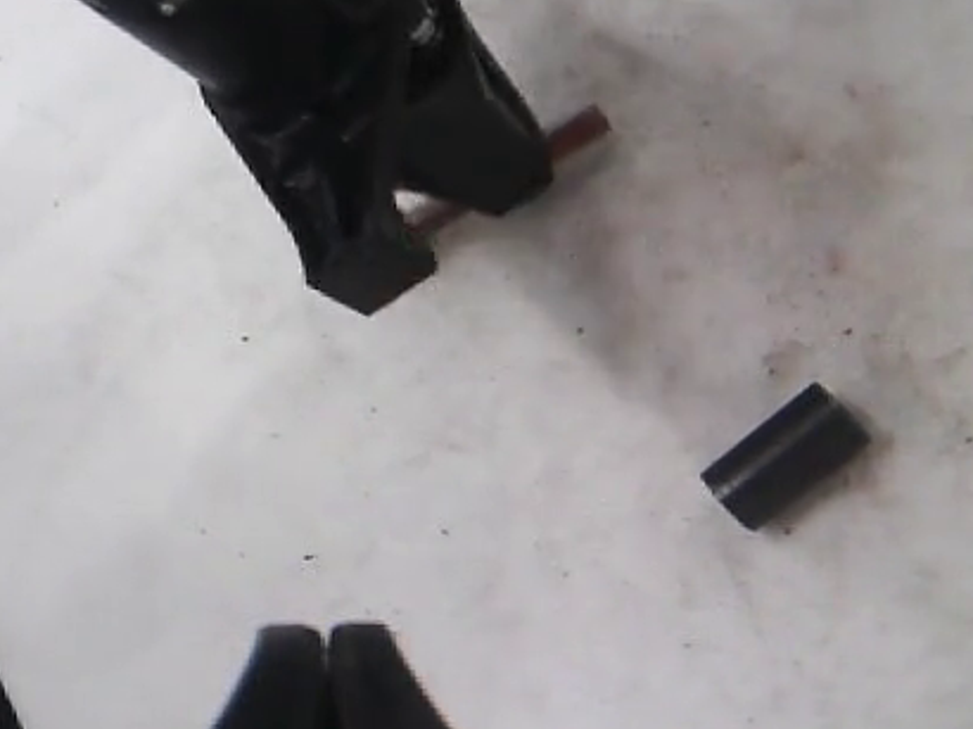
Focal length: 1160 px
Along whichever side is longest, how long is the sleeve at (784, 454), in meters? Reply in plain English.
Based on the photo, the length of the sleeve at (784, 454) is estimated at 0.03 m.
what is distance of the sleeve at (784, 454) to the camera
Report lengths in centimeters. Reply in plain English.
The camera is separated from the sleeve at (784, 454) by 26 cm.
